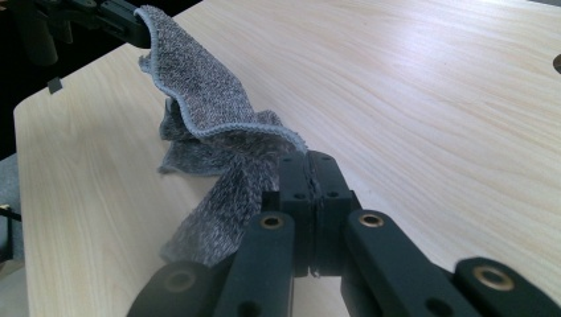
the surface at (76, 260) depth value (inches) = 10
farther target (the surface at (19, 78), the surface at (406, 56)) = surface at (19, 78)
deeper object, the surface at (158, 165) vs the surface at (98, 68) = surface at (98, 68)
